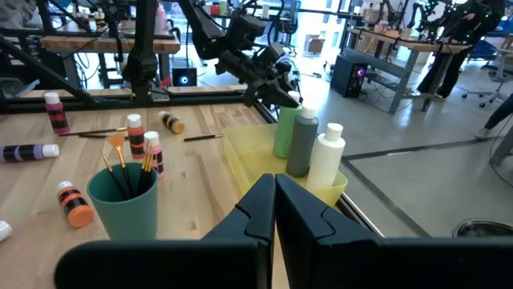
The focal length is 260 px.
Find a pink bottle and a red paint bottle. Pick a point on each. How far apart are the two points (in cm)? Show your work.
Pink bottle: pixel (54, 104), depth ≈ 61.6 cm
Red paint bottle: pixel (136, 129), depth ≈ 55.8 cm
Difference across the image ≈ 23.3 cm
Depth difference = 61.6 - 55.8 = 5.8 cm
Straight-line distance = √(difference across the image² + depth difference²) = √(23.3² + 5.8²) = 24.0 cm
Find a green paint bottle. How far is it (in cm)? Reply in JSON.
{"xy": [289, 112], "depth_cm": 58.4}
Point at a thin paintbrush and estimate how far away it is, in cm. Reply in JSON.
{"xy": [109, 168], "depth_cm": 36.1}
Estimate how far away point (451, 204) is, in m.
1.844
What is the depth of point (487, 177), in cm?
218.7
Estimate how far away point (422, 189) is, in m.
1.973
